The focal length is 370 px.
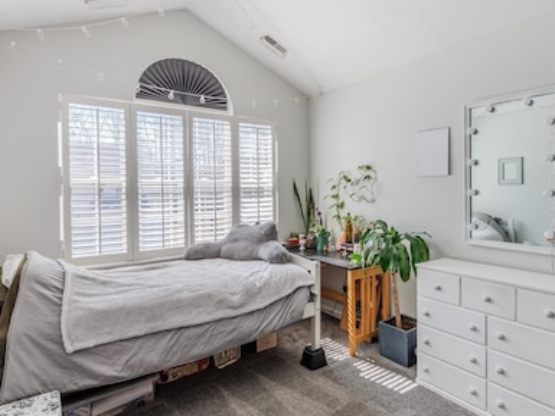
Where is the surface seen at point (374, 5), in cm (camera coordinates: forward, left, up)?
(246, -68, 143)

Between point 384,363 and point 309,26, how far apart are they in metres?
2.72

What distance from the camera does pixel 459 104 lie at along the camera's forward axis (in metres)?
2.54

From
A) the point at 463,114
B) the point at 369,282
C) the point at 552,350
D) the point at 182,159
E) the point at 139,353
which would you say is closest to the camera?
the point at 552,350

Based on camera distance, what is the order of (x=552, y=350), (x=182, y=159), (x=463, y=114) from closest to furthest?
(x=552, y=350) → (x=463, y=114) → (x=182, y=159)

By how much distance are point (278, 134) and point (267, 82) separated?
1.83 feet

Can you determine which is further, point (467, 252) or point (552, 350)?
point (467, 252)

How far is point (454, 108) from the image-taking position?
2.58m

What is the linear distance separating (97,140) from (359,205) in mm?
2381

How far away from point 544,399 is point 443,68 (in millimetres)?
2212

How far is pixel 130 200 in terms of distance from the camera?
11.1ft

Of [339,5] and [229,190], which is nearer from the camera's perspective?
[339,5]

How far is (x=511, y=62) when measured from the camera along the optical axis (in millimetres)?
2195

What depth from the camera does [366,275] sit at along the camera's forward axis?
297 centimetres

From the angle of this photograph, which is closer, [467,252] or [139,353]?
[139,353]

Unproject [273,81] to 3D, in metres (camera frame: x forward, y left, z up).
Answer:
(3.96, 0.02, 1.37)

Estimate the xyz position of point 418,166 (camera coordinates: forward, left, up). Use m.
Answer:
(2.89, -1.16, 0.34)

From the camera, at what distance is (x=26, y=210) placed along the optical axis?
119 inches

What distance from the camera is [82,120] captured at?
318cm

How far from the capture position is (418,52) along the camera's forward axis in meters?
2.76

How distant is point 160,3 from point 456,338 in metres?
3.38

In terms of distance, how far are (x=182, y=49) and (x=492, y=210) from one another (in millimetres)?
2990

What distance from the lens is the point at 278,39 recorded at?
3.32 m
